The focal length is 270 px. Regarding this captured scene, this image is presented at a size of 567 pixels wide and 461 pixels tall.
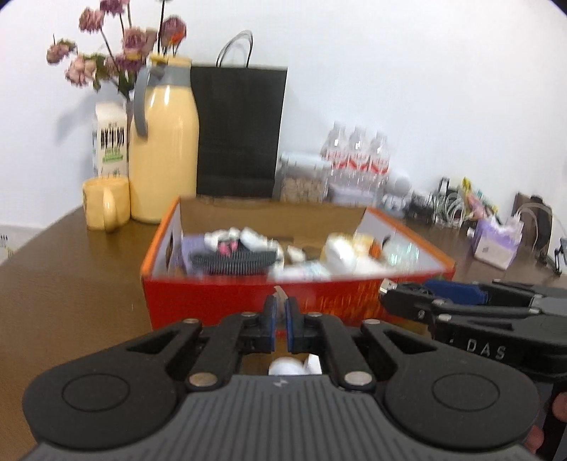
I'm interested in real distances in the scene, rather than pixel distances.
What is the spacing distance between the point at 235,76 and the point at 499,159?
0.999m

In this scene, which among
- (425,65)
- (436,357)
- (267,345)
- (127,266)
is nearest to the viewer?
(436,357)

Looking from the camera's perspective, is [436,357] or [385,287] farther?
[385,287]

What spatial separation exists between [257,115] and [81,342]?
531 mm

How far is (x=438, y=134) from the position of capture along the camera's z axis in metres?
0.703

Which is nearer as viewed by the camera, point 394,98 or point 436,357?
point 436,357

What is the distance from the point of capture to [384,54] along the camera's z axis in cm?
59.2

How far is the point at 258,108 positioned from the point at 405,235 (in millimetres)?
404

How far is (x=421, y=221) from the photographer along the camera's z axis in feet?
2.335

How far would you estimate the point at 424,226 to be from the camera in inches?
26.31

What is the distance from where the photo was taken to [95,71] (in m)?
0.386

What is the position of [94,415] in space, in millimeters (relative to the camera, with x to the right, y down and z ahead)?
(-41, 39, 37)

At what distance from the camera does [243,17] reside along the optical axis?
52.0 centimetres

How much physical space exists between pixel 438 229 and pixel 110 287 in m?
0.769

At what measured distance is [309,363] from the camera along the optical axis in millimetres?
196

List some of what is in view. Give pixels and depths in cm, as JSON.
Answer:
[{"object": "milk carton", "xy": [110, 142], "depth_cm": 46.1}, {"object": "purple tissue pack", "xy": [496, 241], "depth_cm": 45.8}, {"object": "black paper bag", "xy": [241, 131], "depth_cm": 55.4}, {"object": "yellow mug", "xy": [105, 206], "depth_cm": 35.6}, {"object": "yellow thermos", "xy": [163, 149], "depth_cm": 41.7}, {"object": "red cardboard box", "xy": [248, 298], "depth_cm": 20.4}]

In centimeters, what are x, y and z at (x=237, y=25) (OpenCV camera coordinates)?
(-11.7, -56.0, 52.8)

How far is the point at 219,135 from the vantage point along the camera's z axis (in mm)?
555
